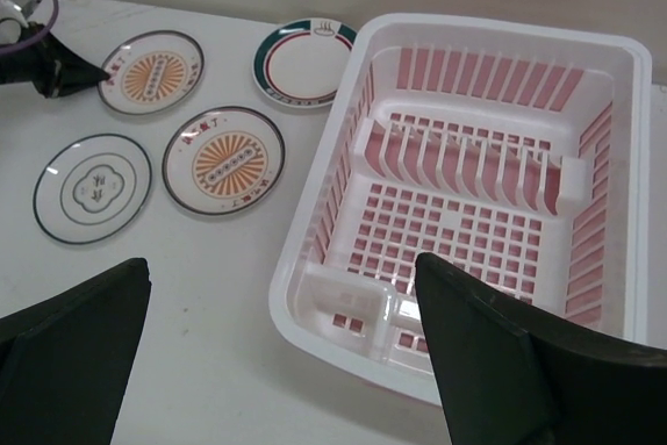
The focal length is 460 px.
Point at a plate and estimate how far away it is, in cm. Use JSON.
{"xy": [92, 189], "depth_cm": 67.1}
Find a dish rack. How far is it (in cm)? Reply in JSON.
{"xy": [485, 143], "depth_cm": 56.1}
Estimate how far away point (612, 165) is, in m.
0.469
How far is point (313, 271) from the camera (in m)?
0.465
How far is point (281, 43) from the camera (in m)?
0.743
